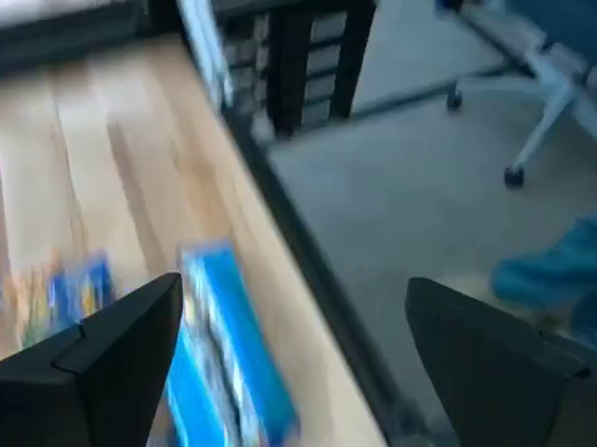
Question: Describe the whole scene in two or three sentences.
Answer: A light wooden tabletop fills the left side, with several shiny blue packages lying on it near two dark gripper fingers at the bottom of the view. To the right is a grey floor with the wheeled base of a chair at the top and something blue at the right edge. The picture is blurry overall.

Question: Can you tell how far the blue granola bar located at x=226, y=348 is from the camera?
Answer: It's roughly 22.9 cm from the lens.

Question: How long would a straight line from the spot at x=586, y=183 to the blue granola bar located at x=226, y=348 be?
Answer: I'd say 159.0 cm.

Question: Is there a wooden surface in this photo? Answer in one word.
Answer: Yes

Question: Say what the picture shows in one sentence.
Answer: A blurry view past two black gripper fingers shows shiny blue packages on a wooden table, with a grey floor and part of a wheeled chair beyond it.

